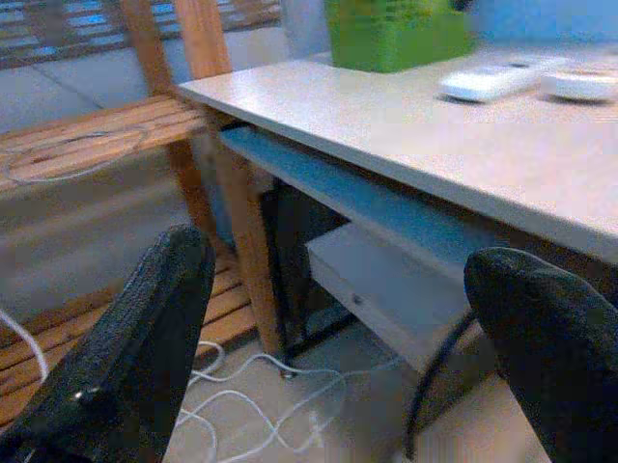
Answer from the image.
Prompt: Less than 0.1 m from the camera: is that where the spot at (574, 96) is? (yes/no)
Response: no

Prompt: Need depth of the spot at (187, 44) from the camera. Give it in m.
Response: The spot at (187, 44) sits about 0.600 m away.

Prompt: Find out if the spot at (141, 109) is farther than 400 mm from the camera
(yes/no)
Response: yes

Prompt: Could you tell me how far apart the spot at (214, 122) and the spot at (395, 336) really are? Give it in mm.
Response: Looks like 429 mm.

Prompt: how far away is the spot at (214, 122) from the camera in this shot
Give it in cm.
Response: 61.3 cm.

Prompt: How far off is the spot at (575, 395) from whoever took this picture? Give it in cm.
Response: That's 6.6 cm.

